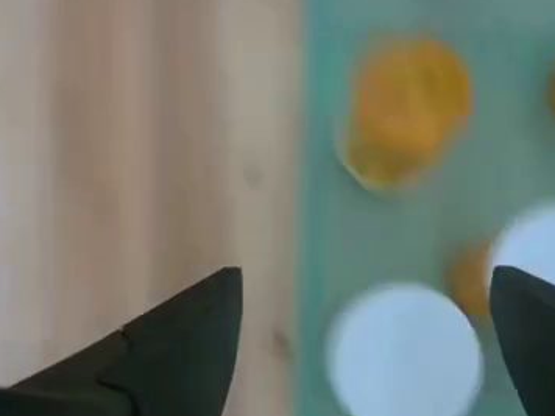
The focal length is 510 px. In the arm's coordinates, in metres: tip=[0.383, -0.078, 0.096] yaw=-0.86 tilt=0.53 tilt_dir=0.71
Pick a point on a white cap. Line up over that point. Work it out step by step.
White cap: at (402, 354)
Going straight down, the gripper lands at: (342, 286)
Error right in the picture ≈ 0.014 m
Error up in the picture ≈ -0.020 m
Picture right, in the arm's axes = (cos(yaw), sin(yaw)) = (cos(-0.86), sin(-0.86)) = (0.652, -0.758)
Picture up, in the arm's axes = (-sin(yaw), cos(yaw)) = (0.758, 0.652)
Move = error right × picture right + error up × picture up = 0.014 × (0.652, -0.758) + (-0.020) × (0.758, 0.652) = (-0.006, -0.024) m
Goal = tip + move = (0.383, -0.078) + (-0.006, -0.024) = (0.377, -0.102) m
Distance to move = √((-0.006)² + (-0.024)²) = 0.025 m
Already lined up (within 0.02 m)? 0.025 ≥ 0.02, so no
